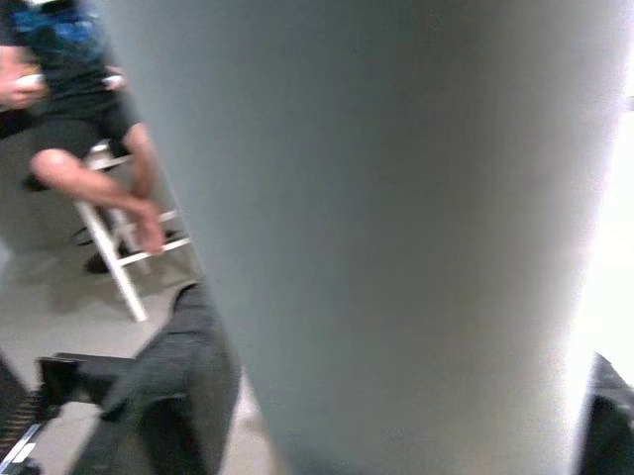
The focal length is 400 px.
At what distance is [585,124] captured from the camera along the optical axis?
43mm

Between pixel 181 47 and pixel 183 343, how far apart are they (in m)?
0.048

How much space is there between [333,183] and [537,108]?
0.88 inches

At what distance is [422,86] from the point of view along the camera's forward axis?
0.038m

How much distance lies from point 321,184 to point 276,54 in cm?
1.4

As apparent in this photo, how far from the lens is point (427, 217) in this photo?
43 mm

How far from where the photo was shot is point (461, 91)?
3.9 centimetres

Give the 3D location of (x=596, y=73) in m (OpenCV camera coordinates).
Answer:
(0.029, -0.017, 0.041)

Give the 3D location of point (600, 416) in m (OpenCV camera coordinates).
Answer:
(0.044, 0.028, 0.060)

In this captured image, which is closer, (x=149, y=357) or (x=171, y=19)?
(x=171, y=19)

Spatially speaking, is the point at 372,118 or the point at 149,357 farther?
the point at 149,357

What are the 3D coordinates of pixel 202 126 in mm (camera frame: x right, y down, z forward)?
(-13, -12, 44)

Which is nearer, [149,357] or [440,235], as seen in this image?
[440,235]

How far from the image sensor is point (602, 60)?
40 mm

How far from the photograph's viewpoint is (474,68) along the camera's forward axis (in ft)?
0.124

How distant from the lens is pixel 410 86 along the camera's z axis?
38 millimetres

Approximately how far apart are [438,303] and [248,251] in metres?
0.024

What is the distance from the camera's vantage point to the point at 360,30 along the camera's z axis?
0.119 feet

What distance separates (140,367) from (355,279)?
41 mm

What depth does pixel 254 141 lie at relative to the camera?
4.3 cm
